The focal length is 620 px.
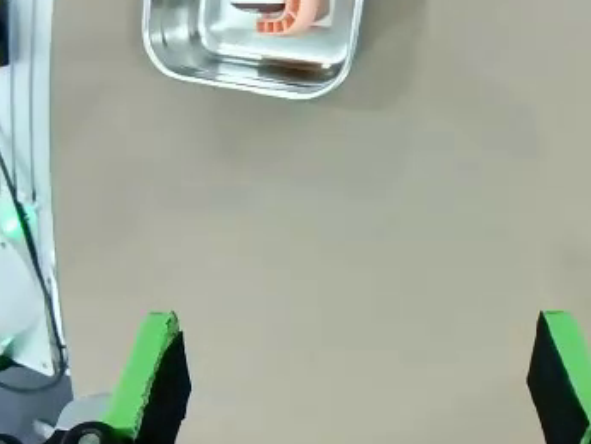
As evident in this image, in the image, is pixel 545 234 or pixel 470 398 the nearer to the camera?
pixel 545 234

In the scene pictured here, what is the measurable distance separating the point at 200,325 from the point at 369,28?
25.6 centimetres

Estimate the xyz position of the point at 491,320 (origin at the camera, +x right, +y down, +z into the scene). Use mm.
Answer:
(130, 68, 400)

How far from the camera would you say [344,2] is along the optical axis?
1.160ft

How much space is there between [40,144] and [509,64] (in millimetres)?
515

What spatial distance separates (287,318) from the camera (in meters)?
0.45

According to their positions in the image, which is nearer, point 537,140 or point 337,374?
point 537,140

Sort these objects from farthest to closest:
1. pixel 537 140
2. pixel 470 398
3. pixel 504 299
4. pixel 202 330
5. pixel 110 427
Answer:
pixel 202 330
pixel 470 398
pixel 504 299
pixel 537 140
pixel 110 427

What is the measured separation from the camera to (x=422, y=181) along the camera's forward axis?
0.38 meters

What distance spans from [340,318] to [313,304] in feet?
0.07

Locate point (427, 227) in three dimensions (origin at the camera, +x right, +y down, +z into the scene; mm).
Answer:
(84, 4, 391)

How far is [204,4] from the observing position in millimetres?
380

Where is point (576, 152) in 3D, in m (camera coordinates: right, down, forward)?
(0.169, -0.040, 0.345)

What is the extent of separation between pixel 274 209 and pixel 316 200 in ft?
0.10

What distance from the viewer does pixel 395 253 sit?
40.4 cm

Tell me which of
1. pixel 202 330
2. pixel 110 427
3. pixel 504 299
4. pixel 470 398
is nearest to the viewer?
pixel 110 427

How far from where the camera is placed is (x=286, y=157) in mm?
405

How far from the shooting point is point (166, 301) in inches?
18.74

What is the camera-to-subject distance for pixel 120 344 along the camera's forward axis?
50.9 centimetres

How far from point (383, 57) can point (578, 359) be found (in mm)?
282

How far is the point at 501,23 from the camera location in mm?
334

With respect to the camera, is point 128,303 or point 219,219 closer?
point 219,219

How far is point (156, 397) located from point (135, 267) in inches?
14.61
